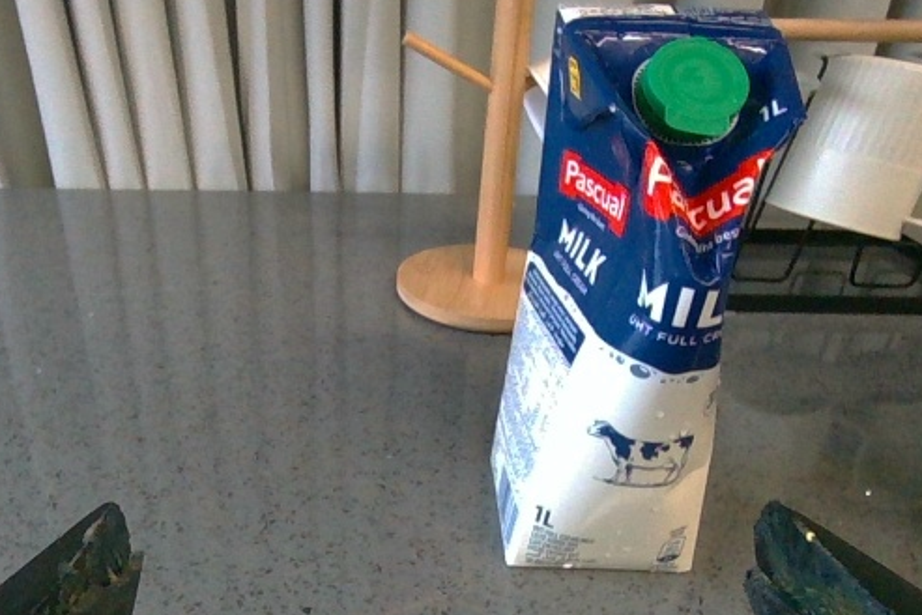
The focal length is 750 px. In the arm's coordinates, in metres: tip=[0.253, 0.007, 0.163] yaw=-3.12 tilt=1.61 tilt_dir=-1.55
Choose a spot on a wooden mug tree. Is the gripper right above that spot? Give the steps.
Wooden mug tree: pixel (464, 285)
Spot straight below the gripper: below the picture
Error right in the picture ≈ 0.065 m
Error up in the picture ≈ 0.399 m
Picture right, in the arm's axes = (cos(yaw), sin(yaw)) = (cos(-3.12), sin(-3.12)) = (-1.000, -0.022)
Picture up, in the arm's axes = (-sin(yaw), cos(yaw)) = (0.022, -1.000)
Move = error right · picture right + error up · picture up = 0.065 · (-1.000, -0.022) + 0.399 · (0.022, -1.000) = (-0.056, -0.400) m
Target = tip + move = (0.253, 0.007) + (-0.056, -0.400) = (0.197, -0.393) m
Distance to move = √((-0.056)² + (-0.400)²) = 0.404 m
Lined up (within 0.02 m)? 0.404 ≥ 0.02, so no
